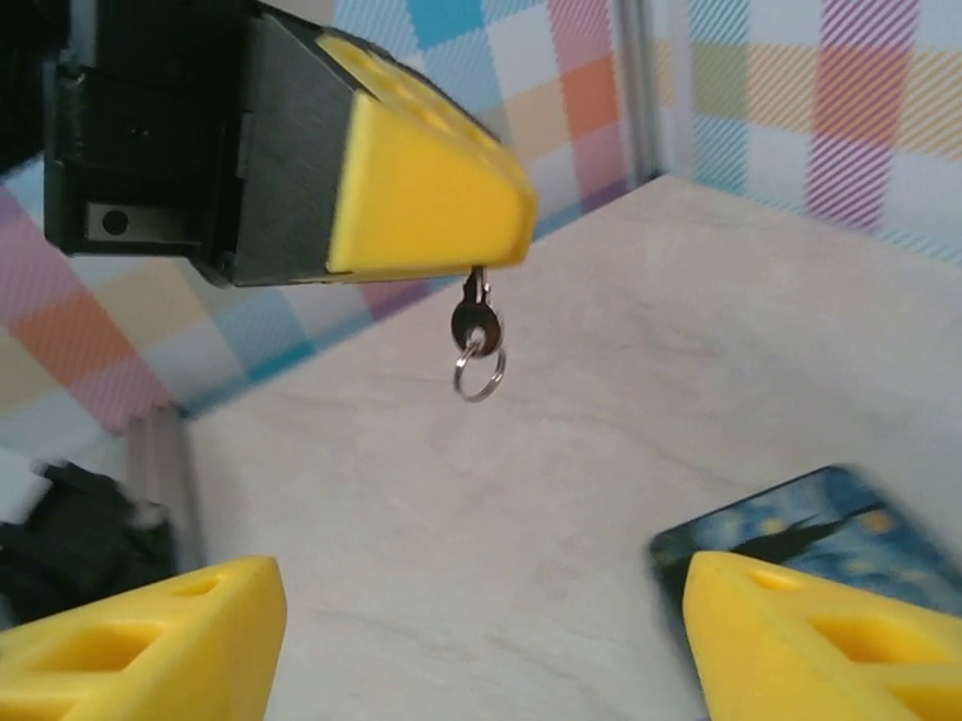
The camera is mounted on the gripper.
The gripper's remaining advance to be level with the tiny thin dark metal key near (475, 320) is 5.5 centimeters.
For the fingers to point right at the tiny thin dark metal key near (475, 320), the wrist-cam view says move up.
